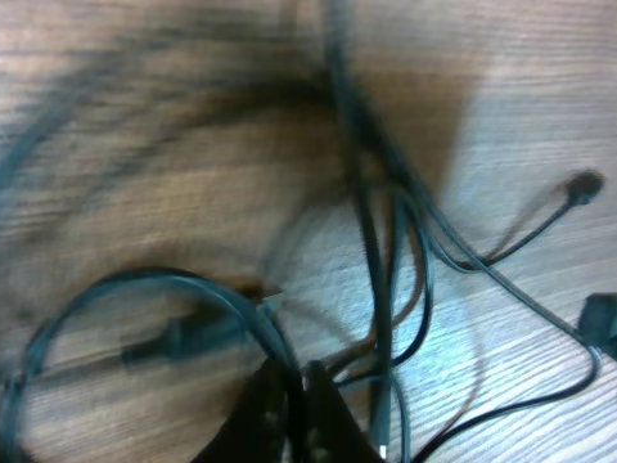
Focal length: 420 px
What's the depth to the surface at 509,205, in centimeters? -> The depth is 18.0 cm.
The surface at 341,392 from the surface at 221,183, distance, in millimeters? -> Somewhere around 96 mm.
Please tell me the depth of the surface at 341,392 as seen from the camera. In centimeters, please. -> 16.2 cm, roughly.
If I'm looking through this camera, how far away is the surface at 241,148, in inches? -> 4.7 in, roughly.
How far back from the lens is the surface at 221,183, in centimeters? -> The depth is 11.8 cm.
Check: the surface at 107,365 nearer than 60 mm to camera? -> No.
